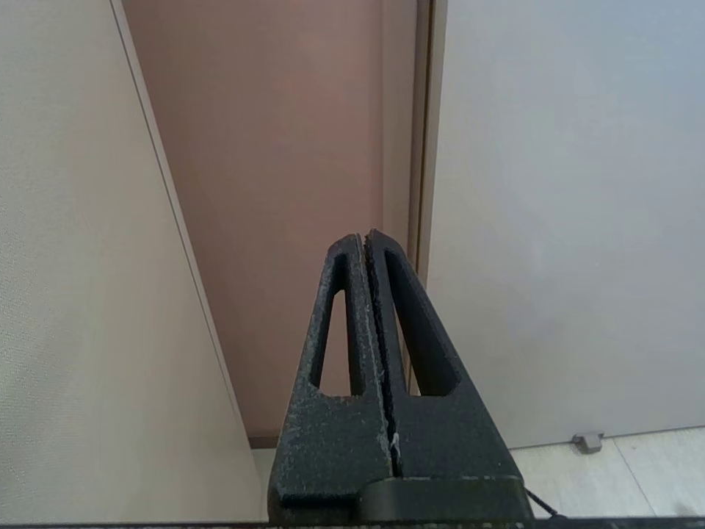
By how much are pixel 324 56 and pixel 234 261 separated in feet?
1.01

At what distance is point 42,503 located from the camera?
0.24 m

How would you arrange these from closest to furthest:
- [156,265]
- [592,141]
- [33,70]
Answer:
[33,70]
[156,265]
[592,141]

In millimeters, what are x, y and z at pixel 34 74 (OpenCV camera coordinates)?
(-183, -110, 264)

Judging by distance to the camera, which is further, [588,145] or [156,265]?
[588,145]

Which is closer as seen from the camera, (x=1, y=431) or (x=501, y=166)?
(x=1, y=431)

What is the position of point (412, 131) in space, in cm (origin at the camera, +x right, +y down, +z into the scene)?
(6.6, -15.0, 54.7)

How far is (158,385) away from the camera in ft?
1.34

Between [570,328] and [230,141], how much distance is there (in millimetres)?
542

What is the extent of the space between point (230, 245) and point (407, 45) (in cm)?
34.5

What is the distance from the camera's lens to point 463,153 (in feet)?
1.76

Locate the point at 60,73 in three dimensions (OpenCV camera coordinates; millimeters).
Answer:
(-185, -122, 292)

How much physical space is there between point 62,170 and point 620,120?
0.53m

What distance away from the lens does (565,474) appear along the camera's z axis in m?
0.86

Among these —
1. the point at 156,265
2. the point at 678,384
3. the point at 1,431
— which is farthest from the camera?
the point at 678,384

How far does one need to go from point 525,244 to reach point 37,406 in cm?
54.3

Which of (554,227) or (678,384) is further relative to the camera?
(678,384)

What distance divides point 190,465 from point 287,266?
0.31 m

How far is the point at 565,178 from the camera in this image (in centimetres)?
56.2

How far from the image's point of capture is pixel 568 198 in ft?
1.90

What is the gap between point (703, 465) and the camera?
86.2cm

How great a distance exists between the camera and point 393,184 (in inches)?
23.44

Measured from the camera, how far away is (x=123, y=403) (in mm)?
338
